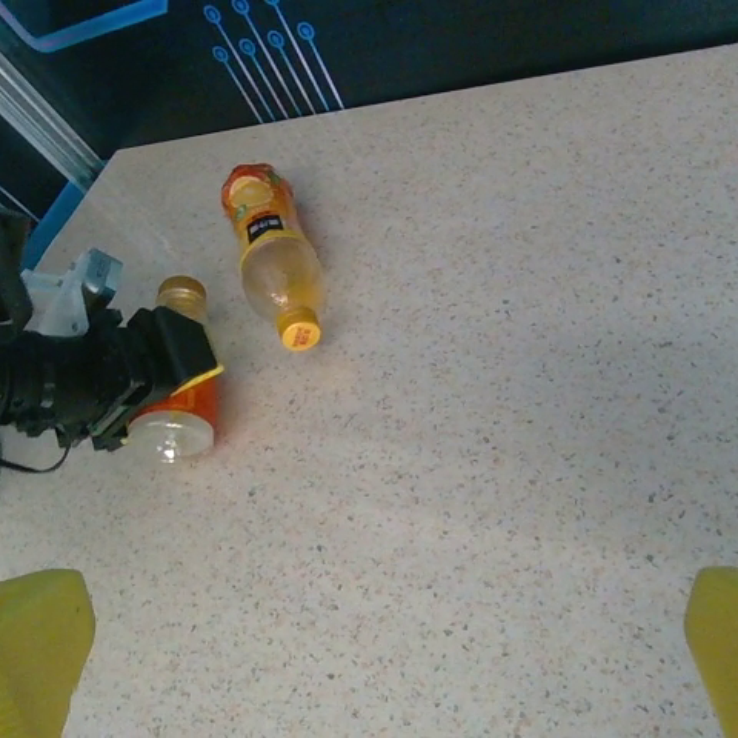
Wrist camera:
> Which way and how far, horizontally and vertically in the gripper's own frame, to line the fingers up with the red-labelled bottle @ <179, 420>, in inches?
To line the gripper up with the red-labelled bottle @ <179, 420> in its own frame, it should move 5.5 inches left and 5.4 inches down.
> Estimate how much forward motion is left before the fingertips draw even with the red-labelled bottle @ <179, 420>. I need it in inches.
Moving straight along its axis, the tool tip reaches the level of the red-labelled bottle @ <179, 420> after 11.3 inches.
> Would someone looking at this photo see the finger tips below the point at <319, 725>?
No.
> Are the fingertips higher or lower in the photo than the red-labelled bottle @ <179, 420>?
The fingertips are lower in the photo.
